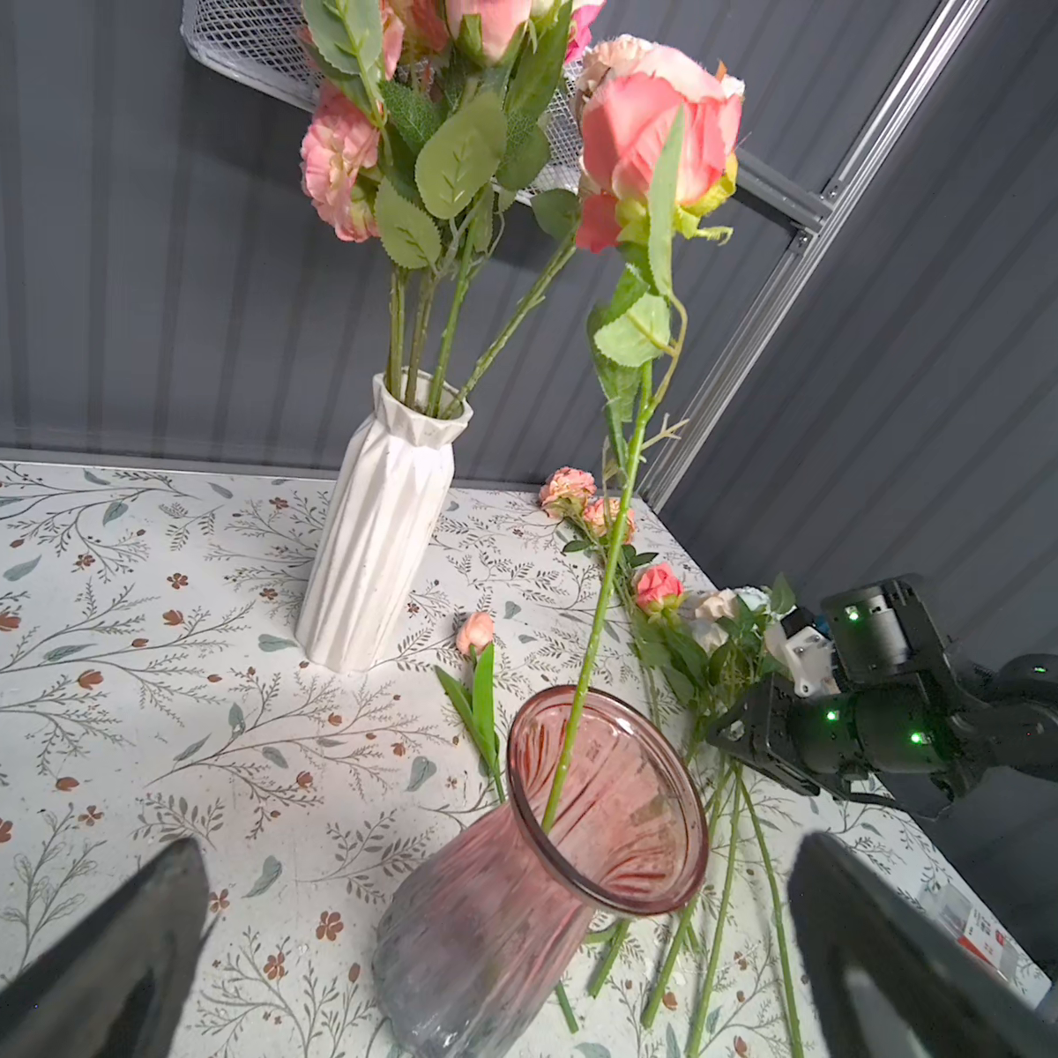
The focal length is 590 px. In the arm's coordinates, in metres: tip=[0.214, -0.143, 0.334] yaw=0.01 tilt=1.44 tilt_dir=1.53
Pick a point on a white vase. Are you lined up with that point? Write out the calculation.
White vase: at (380, 532)
Where the gripper would land, going straight down: below the image
Gap right in the image ≈ -0.020 m
Gap up in the image ≈ 0.305 m
Image right, in the arm's axes = (cos(yaw), sin(yaw)) = (cos(0.01), sin(0.01)) = (1.000, 0.010)
Image up, in the arm's axes = (-sin(yaw), cos(yaw)) = (-0.010, 1.000)
Move = gap right · image right + gap up · image up = -0.020 · (1.000, 0.010) + 0.305 · (-0.010, 1.000) = (-0.023, 0.305) m
Goal = tip + move = (0.214, -0.143) + (-0.023, 0.305) = (0.191, 0.162) m
Length of the move = √((-0.023)² + 0.305²) = 0.306 m
Lined up (within 0.02 m)? 0.306 ≥ 0.02, so no
